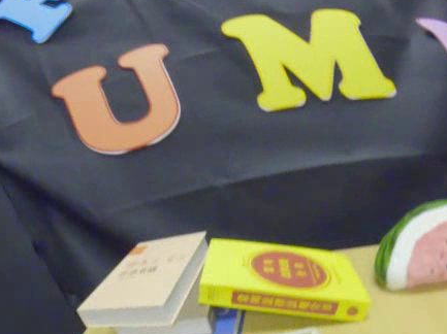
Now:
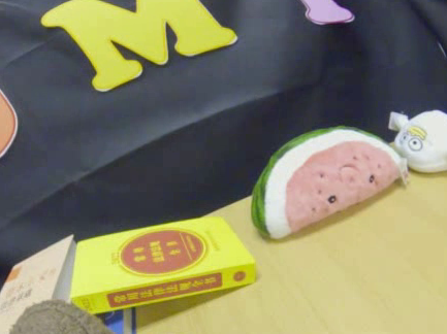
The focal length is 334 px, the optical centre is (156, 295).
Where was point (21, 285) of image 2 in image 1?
[145, 260]
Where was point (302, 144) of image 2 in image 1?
[437, 209]
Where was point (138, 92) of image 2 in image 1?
[297, 119]
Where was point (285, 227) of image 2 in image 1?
[403, 280]
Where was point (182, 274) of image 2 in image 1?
[304, 293]
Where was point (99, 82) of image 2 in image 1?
[264, 101]
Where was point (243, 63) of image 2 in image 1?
[396, 117]
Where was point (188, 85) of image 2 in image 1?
[343, 125]
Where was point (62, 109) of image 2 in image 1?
[223, 116]
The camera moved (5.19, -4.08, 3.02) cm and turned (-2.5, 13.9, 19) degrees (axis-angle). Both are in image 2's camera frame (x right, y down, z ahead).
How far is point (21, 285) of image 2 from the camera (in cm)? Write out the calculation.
Match in image 1: (145, 260)
Lens distortion: too large to triangulate
Depth: about 57.5 cm
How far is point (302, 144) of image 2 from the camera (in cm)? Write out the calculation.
Match in image 1: (437, 209)
Lens distortion: too large to triangulate
Depth: about 44.2 cm
